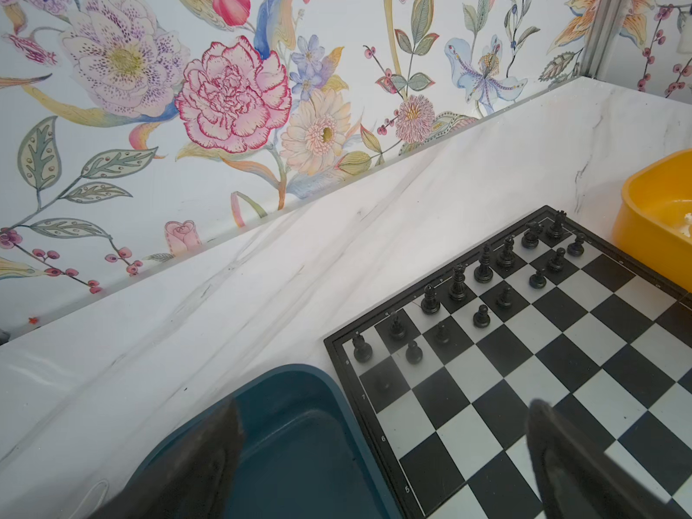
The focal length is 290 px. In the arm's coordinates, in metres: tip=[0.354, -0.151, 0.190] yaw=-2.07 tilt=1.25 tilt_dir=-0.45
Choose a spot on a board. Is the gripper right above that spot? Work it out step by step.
Board: at (680, 392)
Spot straight below the gripper: (415, 495)
Error right in the image: about 0.211 m
Error up in the image: about 0.052 m
Image right, in the arm's axes = (cos(yaw), sin(yaw)) = (cos(-2.07), sin(-2.07)) = (-0.479, -0.878)
Image up, in the arm's axes = (-sin(yaw), cos(yaw)) = (0.878, -0.479)
Move = error right * image right + error up * image up = 0.211 * (-0.479, -0.878) + 0.052 * (0.878, -0.479) = (-0.055, -0.210) m
New position = tip + move = (0.354, -0.151) + (-0.055, -0.210) = (0.299, -0.361) m
Distance to move = sqrt((-0.055)^2 + (-0.210)^2) = 0.217 m
Lined up (within 0.02 m)? 0.217 >= 0.02, so no
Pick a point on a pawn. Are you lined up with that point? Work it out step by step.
Pawn: at (481, 319)
Spot straight below the gripper: (415, 495)
Error right in the image: about 0.077 m
Error up in the image: about 0.123 m
Image right, in the arm's axes = (cos(yaw), sin(yaw)) = (cos(-2.07), sin(-2.07)) = (-0.479, -0.878)
Image up, in the arm's axes = (-sin(yaw), cos(yaw)) = (0.878, -0.479)
Move = error right * image right + error up * image up = 0.077 * (-0.479, -0.878) + 0.123 * (0.878, -0.479) = (0.071, -0.127) m
New position = tip + move = (0.354, -0.151) + (0.071, -0.127) = (0.425, -0.278) m
Distance to move = sqrt(0.071^2 + (-0.127)^2) = 0.145 m
Lined up (within 0.02 m)? 0.145 >= 0.02, so no
